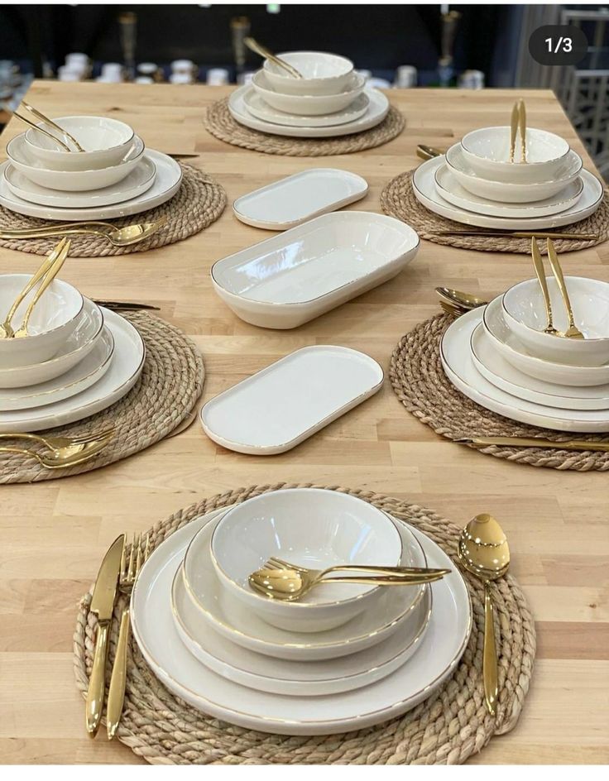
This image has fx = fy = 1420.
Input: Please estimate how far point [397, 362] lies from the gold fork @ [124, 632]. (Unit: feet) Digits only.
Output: 1.7
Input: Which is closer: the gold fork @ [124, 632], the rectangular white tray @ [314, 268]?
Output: gold fork
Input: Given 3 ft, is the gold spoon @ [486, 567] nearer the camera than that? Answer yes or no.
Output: no
